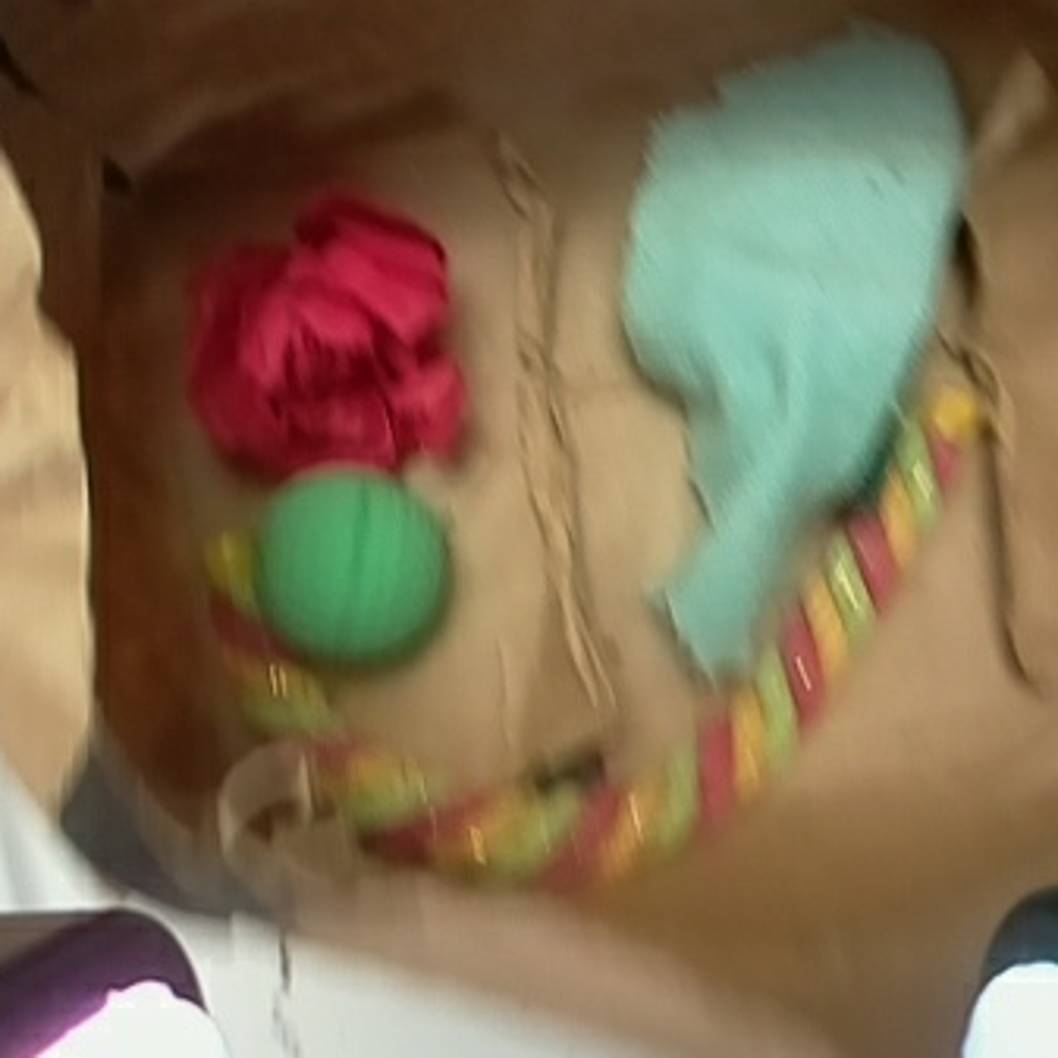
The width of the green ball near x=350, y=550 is 4 cm.
